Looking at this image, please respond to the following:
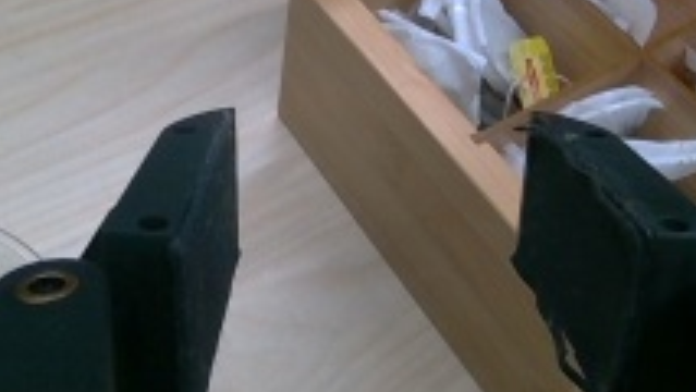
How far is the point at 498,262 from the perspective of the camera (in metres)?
0.195

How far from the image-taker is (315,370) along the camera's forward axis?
0.233 meters

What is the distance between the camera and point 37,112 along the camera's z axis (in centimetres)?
27.0

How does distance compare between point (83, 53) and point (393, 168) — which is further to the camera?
point (83, 53)

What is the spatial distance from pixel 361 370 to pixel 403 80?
0.096 m

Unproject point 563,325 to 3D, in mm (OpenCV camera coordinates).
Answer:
(28, 16, 94)

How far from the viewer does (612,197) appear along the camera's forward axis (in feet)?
0.270

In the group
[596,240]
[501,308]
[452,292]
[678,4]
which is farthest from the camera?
[678,4]

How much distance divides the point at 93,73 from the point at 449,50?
15.4 cm

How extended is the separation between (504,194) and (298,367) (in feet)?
0.300

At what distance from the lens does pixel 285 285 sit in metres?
0.247

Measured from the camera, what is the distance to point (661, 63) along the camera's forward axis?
236 millimetres

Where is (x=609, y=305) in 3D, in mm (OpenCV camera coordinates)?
(29, 12, 82)

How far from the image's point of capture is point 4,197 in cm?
25.0

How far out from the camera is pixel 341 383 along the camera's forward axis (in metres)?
0.232

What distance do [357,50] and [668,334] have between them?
146 mm

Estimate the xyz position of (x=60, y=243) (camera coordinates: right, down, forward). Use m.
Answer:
(-0.099, 0.016, 0.244)

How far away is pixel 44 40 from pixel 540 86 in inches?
7.93

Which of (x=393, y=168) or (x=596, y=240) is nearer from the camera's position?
(x=596, y=240)

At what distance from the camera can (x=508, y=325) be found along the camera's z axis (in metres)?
0.205

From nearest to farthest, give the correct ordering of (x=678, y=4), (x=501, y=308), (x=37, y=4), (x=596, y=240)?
(x=596, y=240) → (x=501, y=308) → (x=678, y=4) → (x=37, y=4)

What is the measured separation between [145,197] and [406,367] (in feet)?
0.564

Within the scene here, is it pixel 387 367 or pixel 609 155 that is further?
pixel 387 367
